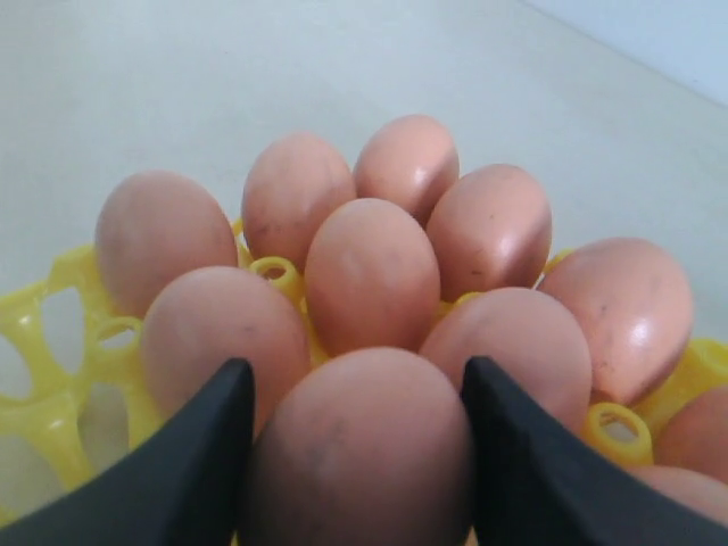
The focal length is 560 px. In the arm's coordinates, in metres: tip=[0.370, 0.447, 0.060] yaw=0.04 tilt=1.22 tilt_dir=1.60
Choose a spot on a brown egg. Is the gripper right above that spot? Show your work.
Brown egg: pixel (358, 455)
Spot straight below the gripper: (359, 398)
Error right in the picture: about -0.001 m
Error up in the picture: about -0.025 m
Picture right, in the arm's axes = (cos(yaw), sin(yaw)) = (cos(0.04), sin(0.04)) = (0.999, 0.040)
Picture up, in the arm's axes = (-sin(yaw), cos(yaw)) = (-0.040, 0.999)
Move = error right * picture right + error up * picture up = -0.001 * (0.999, 0.040) + (-0.025) * (-0.040, 0.999) = (0.000, -0.025) m
Goal = tip + move = (0.370, 0.447) + (0.000, -0.025) = (0.370, 0.422) m
Distance to move = sqrt(0.000^2 + (-0.025)^2) = 0.025 m
Lined up (within 0.02 m)? 0.025 >= 0.02, so no
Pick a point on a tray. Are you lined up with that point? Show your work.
Tray: pixel (68, 284)
Spot straight below the gripper: (359, 398)
Error right in the picture: about -0.095 m
Error up in the picture: about 0.065 m
Picture right, in the arm's axes = (cos(yaw), sin(yaw)) = (cos(0.04), sin(0.04)) = (0.999, 0.040)
Picture up, in the arm's axes = (-sin(yaw), cos(yaw)) = (-0.040, 0.999)
Move = error right * picture right + error up * picture up = -0.095 * (0.999, 0.040) + 0.065 * (-0.040, 0.999) = (-0.098, 0.061) m
Goal = tip + move = (0.370, 0.447) + (-0.098, 0.061) = (0.272, 0.508) m
Distance to move = sqrt((-0.098)^2 + 0.061^2) = 0.115 m
Lined up (within 0.02 m)? 0.115 >= 0.02, so no
